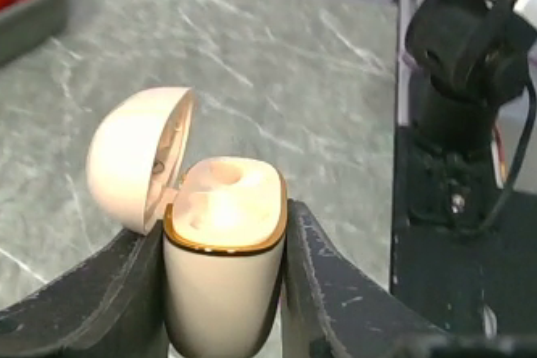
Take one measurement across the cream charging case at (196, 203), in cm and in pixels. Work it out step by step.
Actual size ~ 5.2 cm
Edges: (137, 93), (267, 334)
Size in the image = sqrt((267 - 137)**2 + (334 - 93)**2) = 274 px
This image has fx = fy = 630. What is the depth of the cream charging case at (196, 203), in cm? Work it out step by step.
Depth = focal length * actual size / size in the image = 630 * 5.2 / 274 = 12.0 cm
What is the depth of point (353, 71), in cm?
64.0
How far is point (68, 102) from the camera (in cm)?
58.8
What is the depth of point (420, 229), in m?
0.480
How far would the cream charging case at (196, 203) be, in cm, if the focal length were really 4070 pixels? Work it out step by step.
Depth = focal length * actual size / size in the image = 4070 * 5.2 / 274 = 77.2 cm
